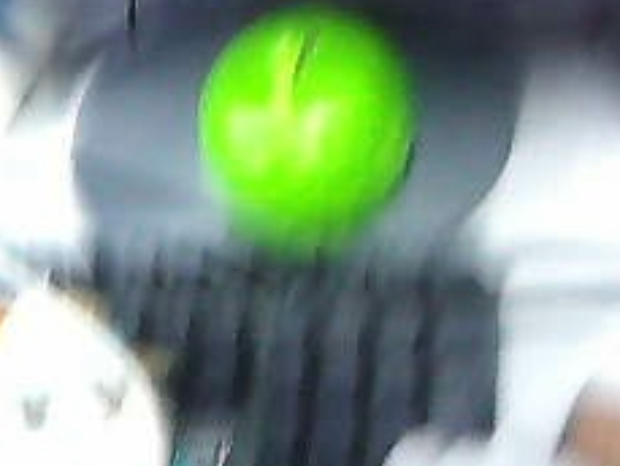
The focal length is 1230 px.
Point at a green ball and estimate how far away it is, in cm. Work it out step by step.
Location: (310, 96)
Opposite edges: (254, 22), (362, 223)
Apparent span = √((362 − 254)² + (223 − 22)²) = 228 px
Actual span ≈ 8.9 cm
Distance = focal length × actual span / apparent span = 1230 × 8.9 / 228 = 48.0 cm
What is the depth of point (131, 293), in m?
0.46
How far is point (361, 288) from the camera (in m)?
0.43
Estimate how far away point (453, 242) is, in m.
0.48
